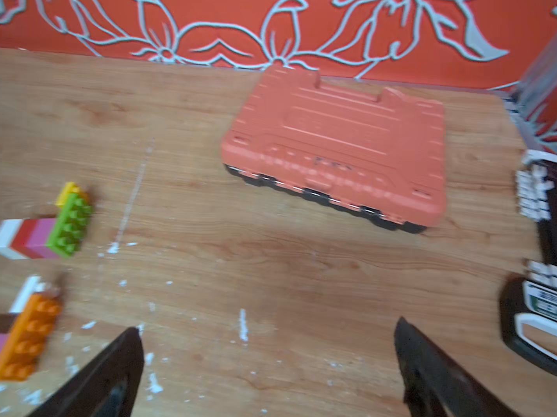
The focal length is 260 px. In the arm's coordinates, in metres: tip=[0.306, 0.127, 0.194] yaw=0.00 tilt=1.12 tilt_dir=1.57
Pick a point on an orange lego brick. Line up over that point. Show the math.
Orange lego brick: pixel (15, 364)
Going straight down, the gripper lands at: (271, 381)
Gap right in the image ≈ -0.225 m
Gap up in the image ≈ 0.009 m
Image right, in the arm's axes = (cos(yaw), sin(yaw)) = (cos(0.00), sin(0.00)) = (1.000, 0.000)
Image up, in the arm's axes = (-sin(yaw), cos(yaw)) = (0.000, 1.000)
Move = gap right × image right + gap up × image up = -0.225 × (1.000, 0.000) + 0.009 × (0.000, 1.000) = (-0.225, 0.009) m
Target = tip + move = (0.306, 0.127) + (-0.225, 0.009) = (0.081, 0.136) m
Distance to move = √((-0.225)² + 0.009²) = 0.225 m
Lined up already (within 0.02 m)? 0.225 ≥ 0.02, so no
